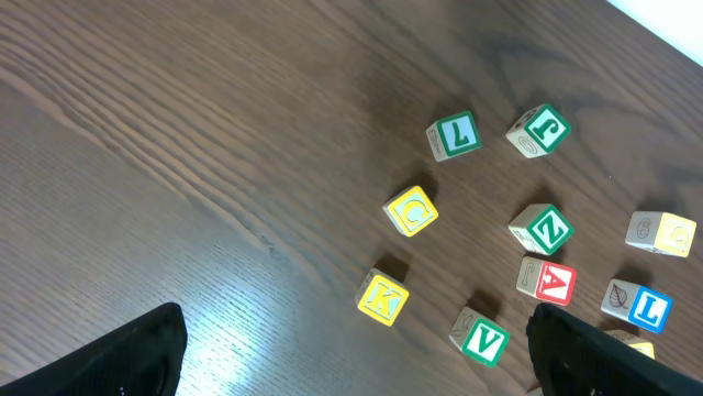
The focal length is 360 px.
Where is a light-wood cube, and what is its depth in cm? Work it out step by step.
Position in the image: (540, 227)
Edges: (525, 210), (559, 248)
Span in the image = √((559 − 525)² + (248 − 210)²) = 51 px
Real span ≈ 3.9 cm
Distance from the camera = focal length × real span / span in the image = 360 × 3.9 / 51 = 27.5 cm
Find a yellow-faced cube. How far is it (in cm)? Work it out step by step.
Position in the image: (411, 210)
Edges: (393, 223), (428, 199)
Span in the image = √((428 − 393)² + (223 − 199)²) = 42 px
Real span ≈ 3.3 cm
Distance from the camera = focal length × real span / span in the image = 360 × 3.3 / 42 = 28.3 cm
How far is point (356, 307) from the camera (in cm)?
29.9
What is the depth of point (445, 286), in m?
0.30
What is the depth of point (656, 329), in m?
0.28
